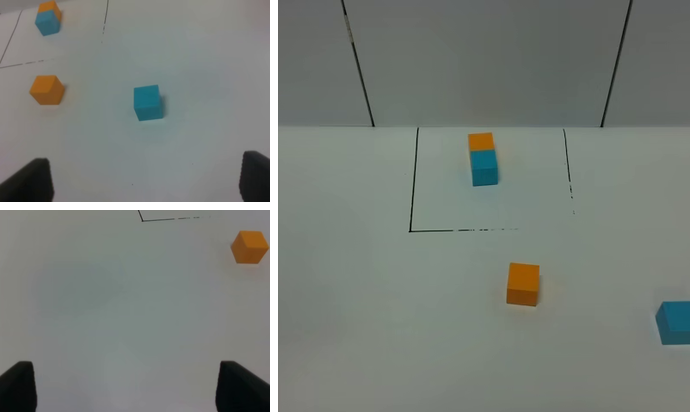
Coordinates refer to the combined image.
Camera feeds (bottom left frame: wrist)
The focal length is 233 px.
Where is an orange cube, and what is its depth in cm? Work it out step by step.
Location: (249, 247)
Edges: (249, 231), (249, 263)
Size in pixels = 263 - 231 = 32 px
Physical size ≈ 5.7 cm
Depth = focal length × physical size / size in pixels = 233 × 5.7 / 32 = 41.5 cm
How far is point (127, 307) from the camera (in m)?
0.354
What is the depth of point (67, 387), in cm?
28.5
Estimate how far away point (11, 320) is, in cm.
33.4
